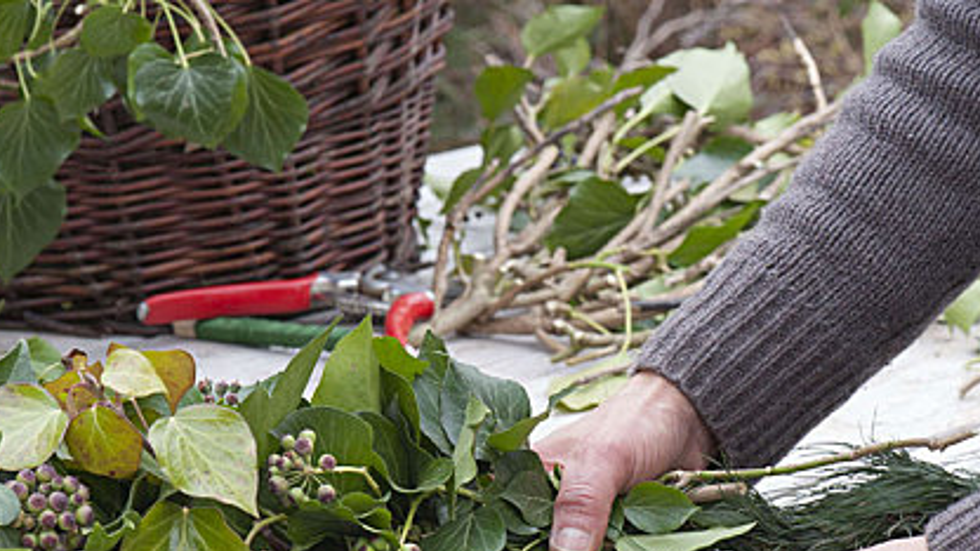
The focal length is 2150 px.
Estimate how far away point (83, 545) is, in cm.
96.9
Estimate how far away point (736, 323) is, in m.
1.19
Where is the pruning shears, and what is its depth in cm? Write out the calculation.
Position in the image: (293, 300)
Edge pixels: (137, 316), (432, 297)
Size in pixels = sqrt((432 - 137)**2 + (316 - 297)**2) = 296 px
Actual size ~ 20.9 cm
Depth = focal length * actual size / size in pixels = 2150 * 20.9 / 296 = 151.8 cm
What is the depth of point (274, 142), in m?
1.37
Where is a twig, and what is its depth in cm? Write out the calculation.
Position in the image: (816, 462)
Edge pixels: (663, 481), (976, 434)
Size in pixels = sqrt((976 - 663)**2 + (481 - 434)**2) = 317 px
Actual size ~ 16.8 cm
Depth = focal length * actual size / size in pixels = 2150 * 16.8 / 317 = 113.9 cm
